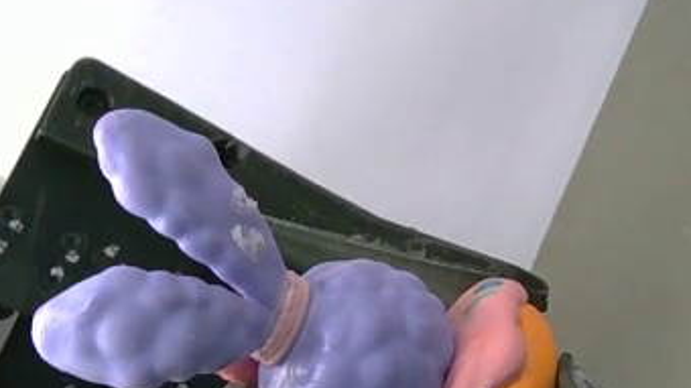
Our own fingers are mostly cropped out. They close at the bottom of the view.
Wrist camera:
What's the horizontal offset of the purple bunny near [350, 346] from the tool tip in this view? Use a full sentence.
The lateral offset of the purple bunny near [350, 346] from the gripper fingertips is 0.010 metres left.
